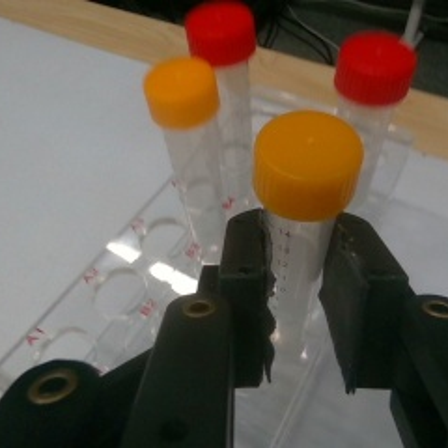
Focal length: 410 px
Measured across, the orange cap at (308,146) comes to 1.5 cm.
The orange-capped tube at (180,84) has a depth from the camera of 11.2 cm.
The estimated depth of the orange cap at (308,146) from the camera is 6.2 cm.
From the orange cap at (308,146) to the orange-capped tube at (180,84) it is 6.4 cm.
